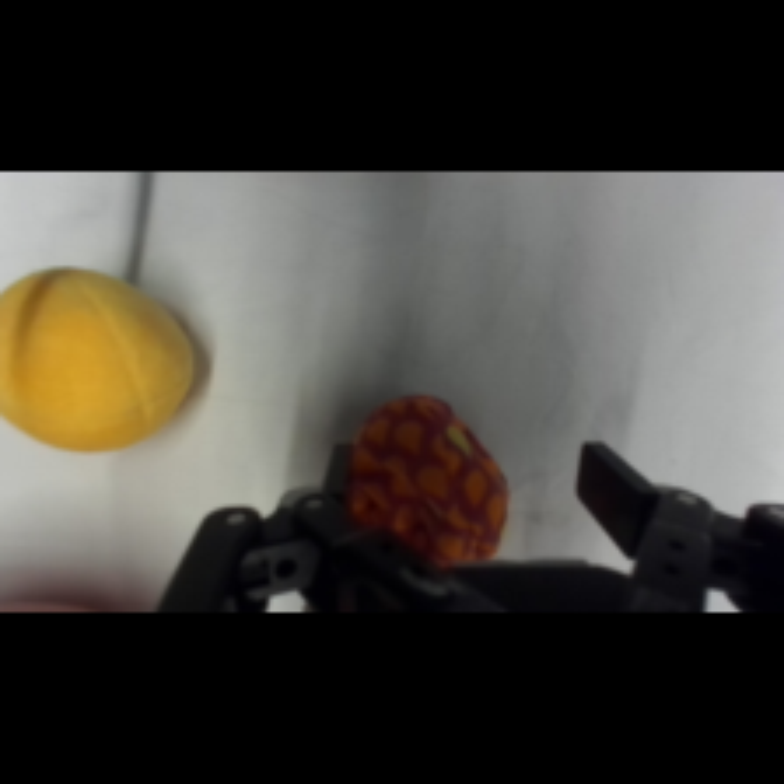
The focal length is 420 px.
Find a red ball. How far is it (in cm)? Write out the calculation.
Position in the image: (425, 481)
Edge pixels: (354, 440), (504, 515)
Apparent span = sqrt((504 - 354)^2 + (515 - 440)^2) = 168 px
Physical span ≈ 6.1 cm
Depth = focal length * physical span / apparent span = 420 * 6.1 / 168 = 15.2 cm
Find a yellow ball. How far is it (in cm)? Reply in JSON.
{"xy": [92, 358], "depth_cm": 13.6}
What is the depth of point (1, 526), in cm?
18.6
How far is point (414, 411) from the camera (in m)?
0.155
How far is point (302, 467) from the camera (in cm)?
19.3
